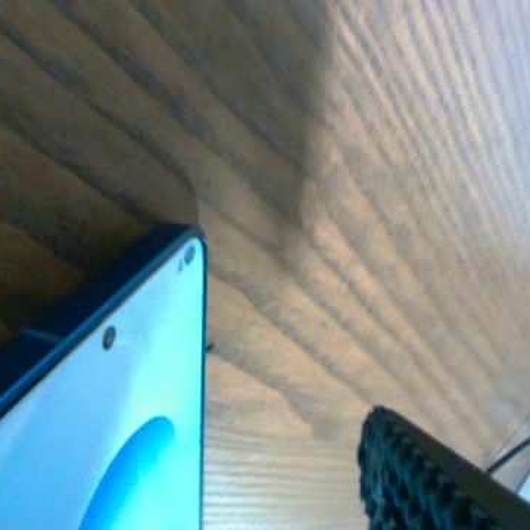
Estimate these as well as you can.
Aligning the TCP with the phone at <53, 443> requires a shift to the left.
